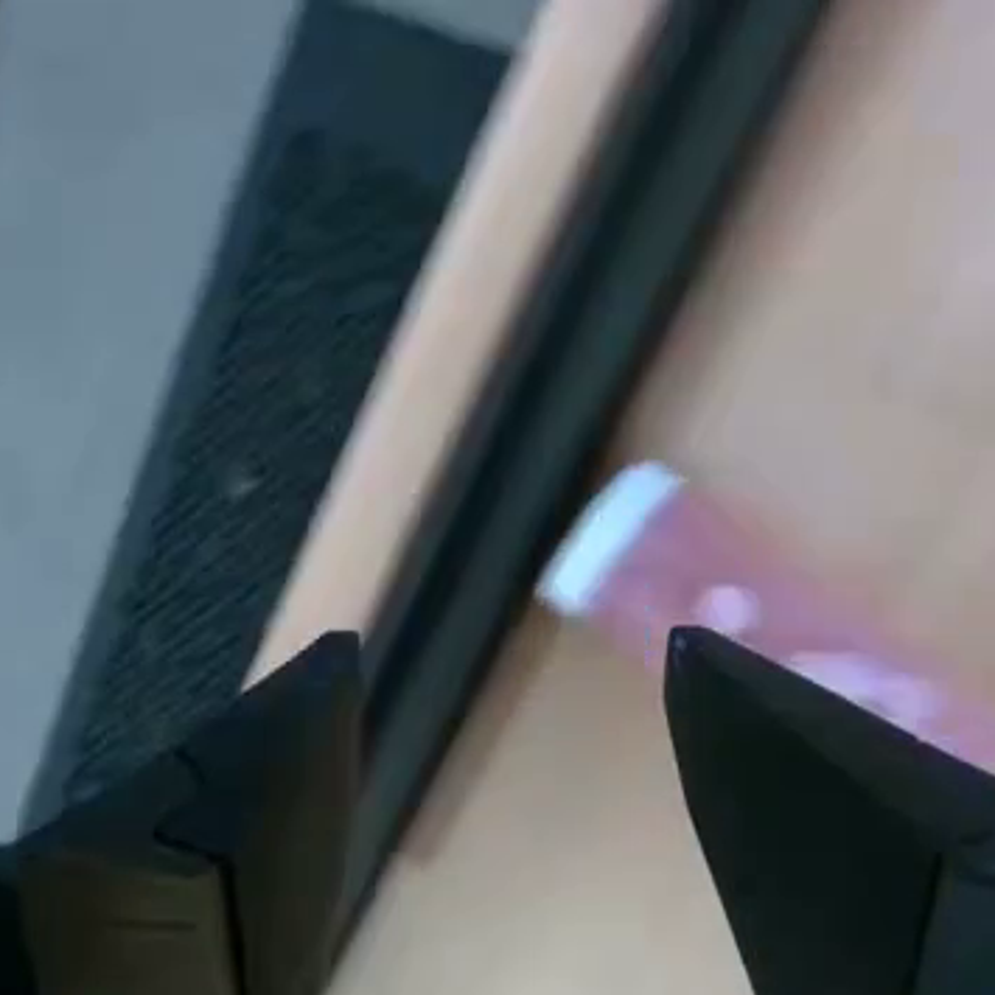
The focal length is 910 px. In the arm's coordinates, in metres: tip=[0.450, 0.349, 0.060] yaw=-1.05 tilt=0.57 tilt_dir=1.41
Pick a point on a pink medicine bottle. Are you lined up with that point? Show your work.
Pink medicine bottle: at (702, 595)
Where the gripper would land: (624, 622)
Offset right in the image ≈ 0.012 m
Offset up in the image ≈ 0.005 m
Image right, in the arm's axes = (cos(yaw), sin(yaw)) = (cos(-1.05), sin(-1.05)) = (0.498, -0.867)
Image up, in the arm's axes = (-sin(yaw), cos(yaw)) = (0.867, 0.498)
Move = offset right · image right + offset up · image up = 0.012 · (0.498, -0.867) + 0.005 · (0.867, 0.498) = (0.010, -0.008) m
Target = tip + move = (0.450, 0.349) + (0.010, -0.008) = (0.460, 0.341) m
Distance to move = √(0.010² + (-0.008)²) = 0.013 m
Lined up (within 0.02 m)? 0.013 < 0.02, so yes
